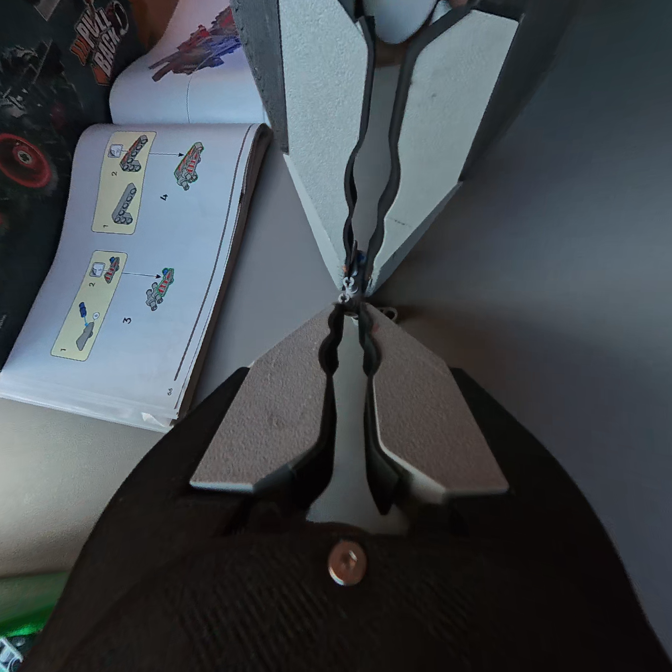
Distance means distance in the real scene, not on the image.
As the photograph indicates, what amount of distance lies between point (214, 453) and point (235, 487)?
0.01 metres

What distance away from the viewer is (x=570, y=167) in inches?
6.72

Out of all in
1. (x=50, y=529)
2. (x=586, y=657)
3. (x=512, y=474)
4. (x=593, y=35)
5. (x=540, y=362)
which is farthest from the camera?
(x=593, y=35)

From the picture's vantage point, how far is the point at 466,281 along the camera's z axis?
16.4cm

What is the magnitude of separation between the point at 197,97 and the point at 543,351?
0.27 meters

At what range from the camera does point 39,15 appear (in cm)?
19.7

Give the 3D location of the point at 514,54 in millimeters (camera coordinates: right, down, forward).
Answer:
(49, -77, 87)

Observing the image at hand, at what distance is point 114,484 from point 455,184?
207mm

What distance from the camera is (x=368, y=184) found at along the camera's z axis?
0.19 m

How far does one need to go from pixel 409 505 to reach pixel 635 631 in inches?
1.46

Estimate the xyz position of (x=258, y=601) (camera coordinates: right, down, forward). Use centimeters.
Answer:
(-1.1, 3.8, 4.6)

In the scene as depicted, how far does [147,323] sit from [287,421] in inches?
5.83

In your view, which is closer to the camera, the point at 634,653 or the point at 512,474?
the point at 634,653

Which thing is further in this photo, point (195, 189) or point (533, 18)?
point (195, 189)

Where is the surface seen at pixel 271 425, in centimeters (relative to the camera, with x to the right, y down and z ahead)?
(-1.5, 2.2, 7.8)

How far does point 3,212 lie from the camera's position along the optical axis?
192 millimetres

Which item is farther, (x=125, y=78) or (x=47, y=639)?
(x=125, y=78)

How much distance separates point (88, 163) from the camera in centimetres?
22.2

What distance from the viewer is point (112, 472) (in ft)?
0.56

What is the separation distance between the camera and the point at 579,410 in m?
0.14

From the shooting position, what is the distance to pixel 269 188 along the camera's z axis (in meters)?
0.21

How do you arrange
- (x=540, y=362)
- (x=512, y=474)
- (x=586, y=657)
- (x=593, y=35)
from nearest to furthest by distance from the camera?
(x=586, y=657) → (x=512, y=474) → (x=540, y=362) → (x=593, y=35)

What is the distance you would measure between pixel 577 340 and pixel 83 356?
26.1 centimetres
